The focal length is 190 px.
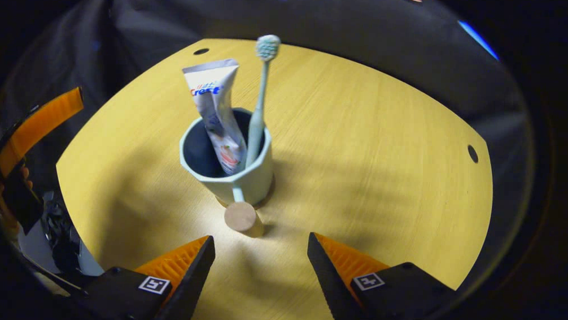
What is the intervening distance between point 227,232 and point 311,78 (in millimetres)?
391

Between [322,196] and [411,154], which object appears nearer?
[322,196]

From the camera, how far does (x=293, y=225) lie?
0.227 m

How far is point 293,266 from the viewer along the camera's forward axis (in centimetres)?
19.8

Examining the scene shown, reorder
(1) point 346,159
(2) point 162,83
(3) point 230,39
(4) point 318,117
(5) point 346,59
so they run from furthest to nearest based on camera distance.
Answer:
(3) point 230,39 → (5) point 346,59 → (2) point 162,83 → (4) point 318,117 → (1) point 346,159

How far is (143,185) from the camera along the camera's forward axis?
0.248m

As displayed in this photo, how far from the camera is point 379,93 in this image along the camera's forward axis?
1.189 feet

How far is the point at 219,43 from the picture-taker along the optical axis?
498 millimetres

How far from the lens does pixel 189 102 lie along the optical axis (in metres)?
0.343

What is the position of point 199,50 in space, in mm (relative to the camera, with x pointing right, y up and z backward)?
(-285, 452, -481)

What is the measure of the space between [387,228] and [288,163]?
0.632 ft

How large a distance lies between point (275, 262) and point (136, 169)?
0.311 m

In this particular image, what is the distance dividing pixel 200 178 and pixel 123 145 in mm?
327

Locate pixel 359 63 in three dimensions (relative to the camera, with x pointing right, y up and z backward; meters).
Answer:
(0.244, 0.333, -0.448)

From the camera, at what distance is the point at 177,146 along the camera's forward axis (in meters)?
0.287

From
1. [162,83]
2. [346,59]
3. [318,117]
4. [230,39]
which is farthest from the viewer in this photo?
[230,39]

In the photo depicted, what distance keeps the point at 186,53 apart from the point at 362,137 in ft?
2.127

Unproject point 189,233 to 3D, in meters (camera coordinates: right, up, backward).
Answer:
(-0.134, -0.121, -0.216)

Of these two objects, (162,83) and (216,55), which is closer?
(162,83)

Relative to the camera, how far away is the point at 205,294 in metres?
0.168

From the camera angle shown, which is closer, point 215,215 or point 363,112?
point 215,215

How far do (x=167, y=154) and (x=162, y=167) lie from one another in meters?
0.030

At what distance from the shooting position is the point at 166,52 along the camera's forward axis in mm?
575
